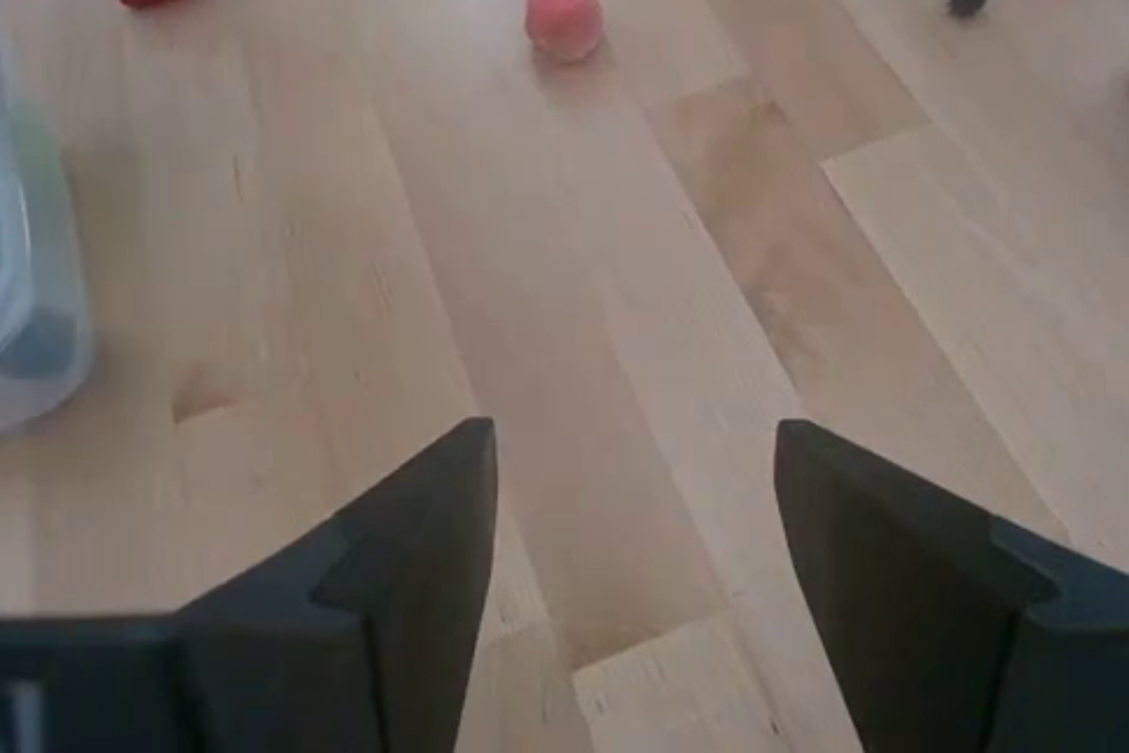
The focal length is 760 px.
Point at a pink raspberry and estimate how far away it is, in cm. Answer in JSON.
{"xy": [566, 17], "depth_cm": 28.4}
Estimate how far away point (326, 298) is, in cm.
26.1
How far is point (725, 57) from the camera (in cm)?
29.6
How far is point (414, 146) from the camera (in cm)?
28.9
